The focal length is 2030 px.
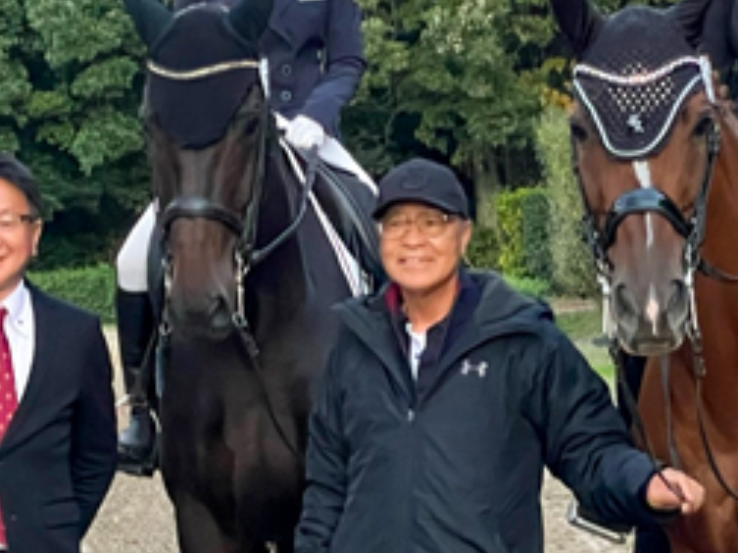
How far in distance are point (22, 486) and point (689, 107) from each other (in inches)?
78.0

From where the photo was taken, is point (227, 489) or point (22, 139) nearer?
point (227, 489)

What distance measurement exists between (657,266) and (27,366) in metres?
1.68

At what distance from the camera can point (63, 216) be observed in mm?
45976

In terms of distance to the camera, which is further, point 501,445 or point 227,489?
point 227,489

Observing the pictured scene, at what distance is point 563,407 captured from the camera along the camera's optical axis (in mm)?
5105

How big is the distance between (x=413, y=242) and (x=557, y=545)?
872 centimetres

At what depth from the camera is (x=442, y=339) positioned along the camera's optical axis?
5104 mm

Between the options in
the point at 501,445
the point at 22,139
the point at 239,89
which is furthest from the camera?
the point at 22,139

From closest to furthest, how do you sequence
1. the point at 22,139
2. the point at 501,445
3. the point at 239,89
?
1. the point at 501,445
2. the point at 239,89
3. the point at 22,139

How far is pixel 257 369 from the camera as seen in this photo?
655 centimetres

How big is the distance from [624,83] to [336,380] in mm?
1042

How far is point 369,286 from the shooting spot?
22.8 feet

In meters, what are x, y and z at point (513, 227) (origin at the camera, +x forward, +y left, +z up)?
(39.92, -2.80, 0.95)

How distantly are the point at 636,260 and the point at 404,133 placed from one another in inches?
1501

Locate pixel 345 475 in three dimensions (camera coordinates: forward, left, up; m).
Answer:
(5.19, 0.06, -0.51)

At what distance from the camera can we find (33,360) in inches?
212

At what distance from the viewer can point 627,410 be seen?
6.30 metres

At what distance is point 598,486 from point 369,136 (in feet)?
119

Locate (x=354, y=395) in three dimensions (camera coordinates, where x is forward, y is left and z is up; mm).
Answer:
(5107, 38, -298)

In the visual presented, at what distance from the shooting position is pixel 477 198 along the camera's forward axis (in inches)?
1682

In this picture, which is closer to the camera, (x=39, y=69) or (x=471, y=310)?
(x=471, y=310)

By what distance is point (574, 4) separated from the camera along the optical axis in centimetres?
533
